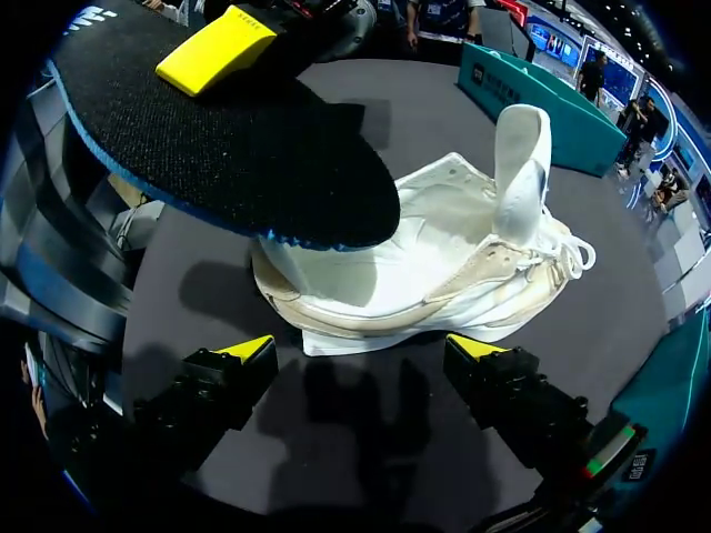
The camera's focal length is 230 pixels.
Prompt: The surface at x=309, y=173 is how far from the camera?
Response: 2.8 in

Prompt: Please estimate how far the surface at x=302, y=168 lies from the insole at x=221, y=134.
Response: 1.1 in

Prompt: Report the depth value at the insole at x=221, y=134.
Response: 2.0 in

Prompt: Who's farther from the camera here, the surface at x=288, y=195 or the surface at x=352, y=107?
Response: the surface at x=352, y=107

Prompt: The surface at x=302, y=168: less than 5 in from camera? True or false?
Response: true

